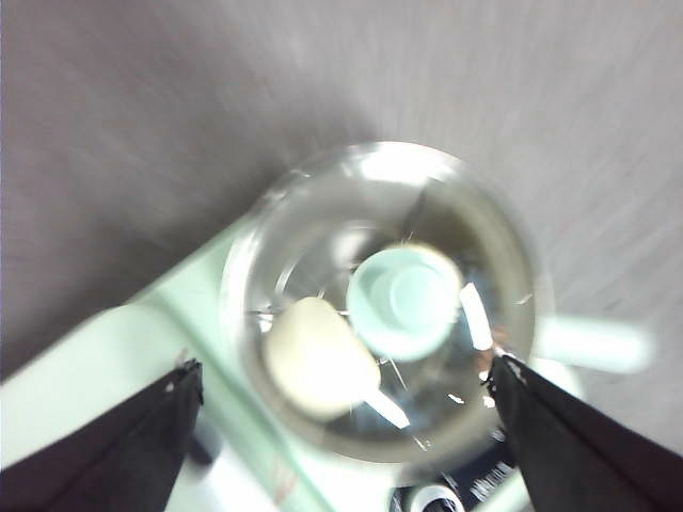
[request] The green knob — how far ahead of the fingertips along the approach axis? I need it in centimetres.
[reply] Close to 6.4 cm.
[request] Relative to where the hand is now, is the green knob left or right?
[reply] The green knob? right.
